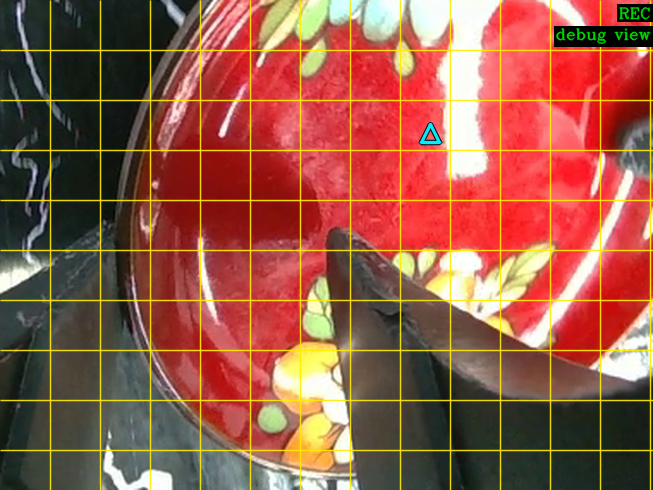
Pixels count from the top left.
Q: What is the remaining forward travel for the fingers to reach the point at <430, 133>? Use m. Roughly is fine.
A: 0.03 m
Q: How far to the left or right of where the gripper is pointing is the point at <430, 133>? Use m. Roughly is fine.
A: 0.05 m to the right
